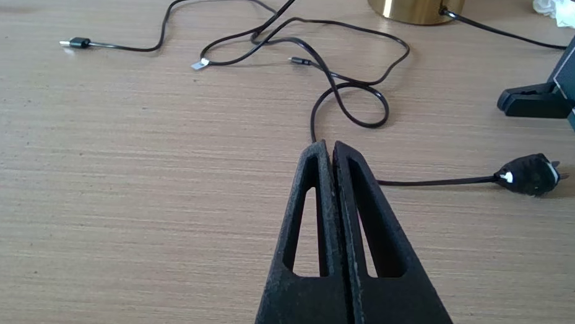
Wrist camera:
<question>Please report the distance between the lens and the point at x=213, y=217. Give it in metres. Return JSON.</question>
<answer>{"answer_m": 0.304}</answer>
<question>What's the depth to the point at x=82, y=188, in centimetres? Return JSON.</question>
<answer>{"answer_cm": 32.0}</answer>
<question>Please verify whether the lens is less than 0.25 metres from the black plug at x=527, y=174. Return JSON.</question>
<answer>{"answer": false}</answer>
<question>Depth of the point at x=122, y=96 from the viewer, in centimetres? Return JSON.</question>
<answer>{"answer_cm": 39.6}</answer>
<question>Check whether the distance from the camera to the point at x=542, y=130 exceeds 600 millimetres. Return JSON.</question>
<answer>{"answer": false}</answer>
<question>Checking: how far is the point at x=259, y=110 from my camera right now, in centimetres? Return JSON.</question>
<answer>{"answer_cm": 38.6}</answer>
